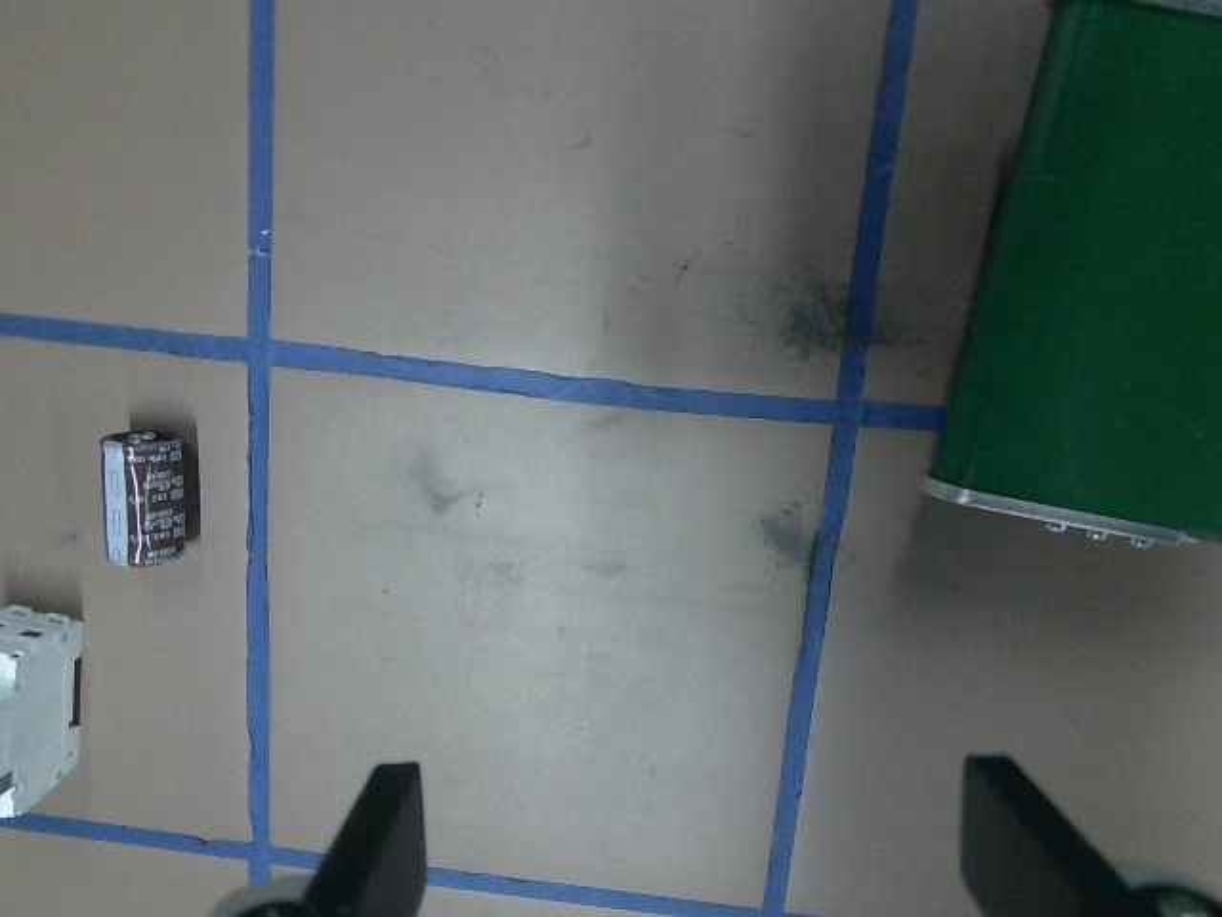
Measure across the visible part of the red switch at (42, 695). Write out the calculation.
Actual span ≈ 8.2 cm
Edges: (42, 612), (42, 801)
Apparent span = 801 - 612 = 189 px
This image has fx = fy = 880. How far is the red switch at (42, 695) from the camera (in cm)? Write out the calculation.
Distance = focal length * actual span / apparent span = 880 * 8.2 / 189 = 38.2 cm
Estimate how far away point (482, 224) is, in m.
0.35
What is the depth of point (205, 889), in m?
0.42
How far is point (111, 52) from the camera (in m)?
0.35
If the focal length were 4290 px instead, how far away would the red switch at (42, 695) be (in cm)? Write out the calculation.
Distance = focal length * actual span / apparent span = 4290 * 8.2 / 189 = 186.1 cm
